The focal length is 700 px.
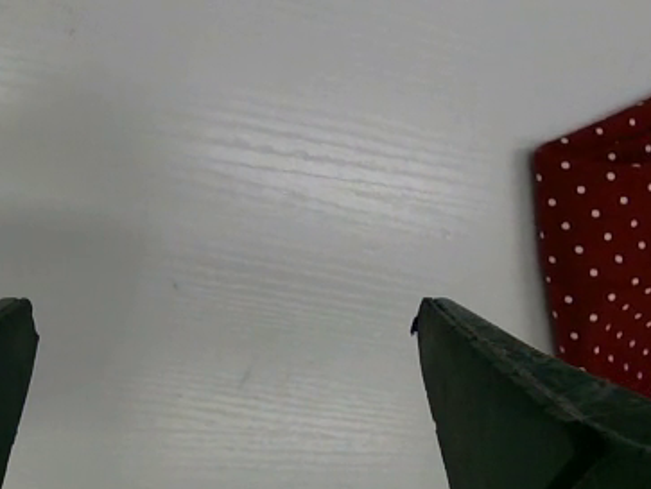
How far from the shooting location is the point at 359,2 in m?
0.280

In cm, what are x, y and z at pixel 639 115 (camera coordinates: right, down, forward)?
(14.5, -6.0, 34.0)

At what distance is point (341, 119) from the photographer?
0.284 meters

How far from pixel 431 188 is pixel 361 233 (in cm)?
3.7

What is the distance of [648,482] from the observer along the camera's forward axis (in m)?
0.069

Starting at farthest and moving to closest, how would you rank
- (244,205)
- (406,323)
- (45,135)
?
(406,323) → (244,205) → (45,135)

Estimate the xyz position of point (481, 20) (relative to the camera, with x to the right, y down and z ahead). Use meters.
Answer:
(0.066, -0.095, 0.304)

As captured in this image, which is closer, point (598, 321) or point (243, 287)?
point (243, 287)

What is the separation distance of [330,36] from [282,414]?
0.509 ft

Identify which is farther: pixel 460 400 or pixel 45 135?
pixel 45 135

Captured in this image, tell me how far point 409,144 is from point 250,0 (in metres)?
0.089

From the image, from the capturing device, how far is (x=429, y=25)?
0.965 feet

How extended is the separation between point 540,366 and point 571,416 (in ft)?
0.064

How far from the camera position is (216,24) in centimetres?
25.8

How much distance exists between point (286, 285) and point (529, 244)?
0.392ft

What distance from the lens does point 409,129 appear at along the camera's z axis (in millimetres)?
298

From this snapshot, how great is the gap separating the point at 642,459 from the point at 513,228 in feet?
0.864

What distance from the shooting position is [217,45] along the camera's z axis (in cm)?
25.9

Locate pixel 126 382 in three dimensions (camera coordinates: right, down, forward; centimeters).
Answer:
(-7.7, 5.3, 26.4)

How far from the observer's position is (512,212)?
1.064 feet

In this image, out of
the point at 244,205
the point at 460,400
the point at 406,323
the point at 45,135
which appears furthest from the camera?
the point at 406,323

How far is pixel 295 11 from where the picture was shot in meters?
0.270

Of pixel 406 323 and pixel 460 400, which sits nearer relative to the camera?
pixel 460 400
